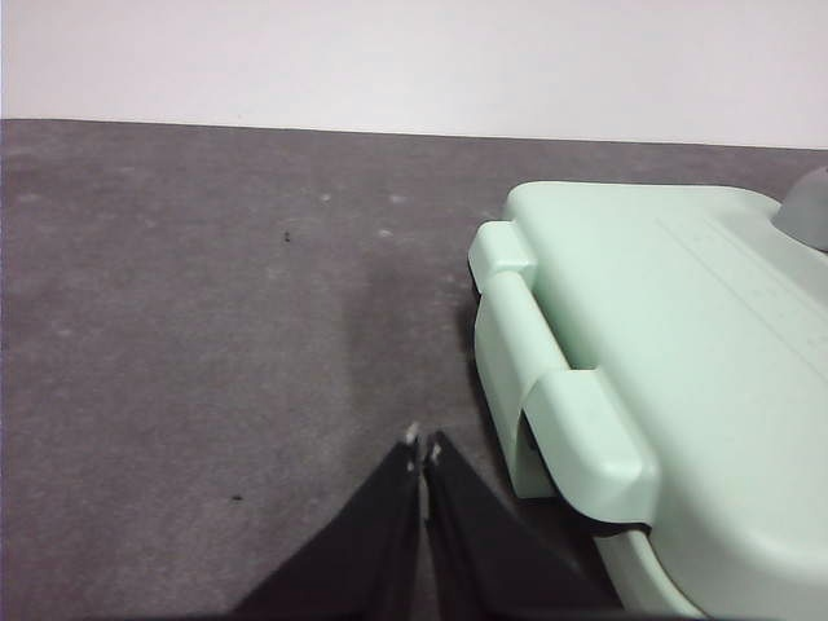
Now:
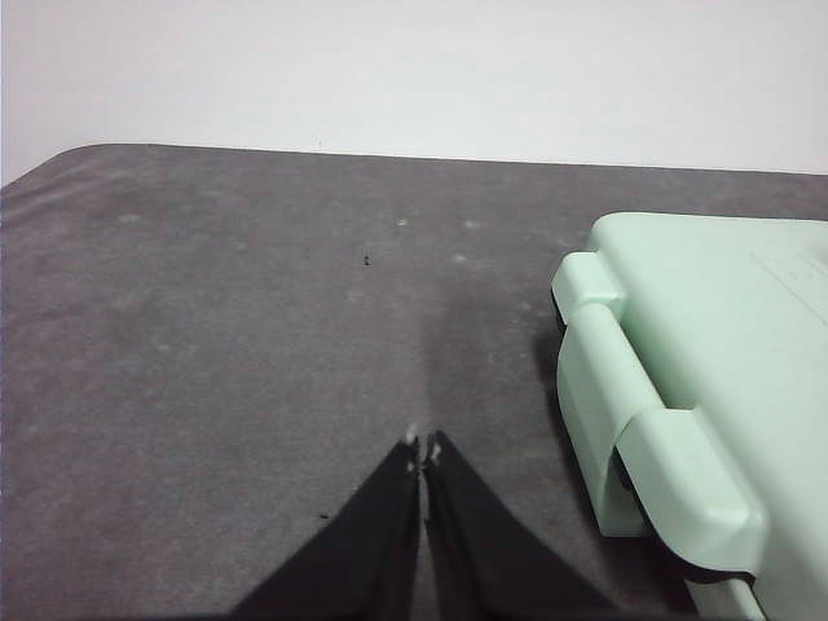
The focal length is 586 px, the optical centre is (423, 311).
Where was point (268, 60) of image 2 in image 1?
[178, 28]
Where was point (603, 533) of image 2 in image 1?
[518, 495]
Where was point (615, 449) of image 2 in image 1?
[522, 412]
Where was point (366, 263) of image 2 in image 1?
[287, 239]
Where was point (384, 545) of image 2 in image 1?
on the gripper
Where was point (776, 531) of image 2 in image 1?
[668, 480]
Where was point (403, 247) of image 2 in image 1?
[325, 223]
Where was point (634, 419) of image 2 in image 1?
[539, 382]
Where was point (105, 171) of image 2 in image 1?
[3, 148]
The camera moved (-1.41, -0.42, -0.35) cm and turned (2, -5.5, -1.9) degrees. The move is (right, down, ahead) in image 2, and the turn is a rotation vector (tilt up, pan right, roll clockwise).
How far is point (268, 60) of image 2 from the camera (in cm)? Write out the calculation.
Same point in image 1: (178, 28)
Lens distortion: small
Without the rotation = (178, 28) rotated by (-2, 5.5, 1.9) degrees = (254, 55)
Parallax in x = 254 − 268 = -14 px
Pixels from centre = 254 − 423 = -169 px
Depth = (focal length × move right − pixels from centre × move ahead) ÷ parallax = (586 × (-1.41) − (-169) × (-0.35)) ÷ (-14) = (-826.26 − 59.15) ÷ (-14) = -885.41 ÷ (-14) = 63.2 cm
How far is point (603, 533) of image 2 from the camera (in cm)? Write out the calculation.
Same point in image 1: (518, 495)
Lens distortion: small
Without the rotation = (518, 495) rotated by (-2, 5.5, 1.9) degrees = (572, 526)
Parallax in x = 572 − 603 = -31 px
Pixels from centre = 572 − 423 = 149 px
Depth = (focal length × move right − pixels from centre × move ahead) ÷ parallax = (586 × (-1.41) − 149 × (-0.35)) ÷ (-31) = (-826.26 − (-52.15)) ÷ (-31) = -774.11 ÷ (-31) = 25.0 cm
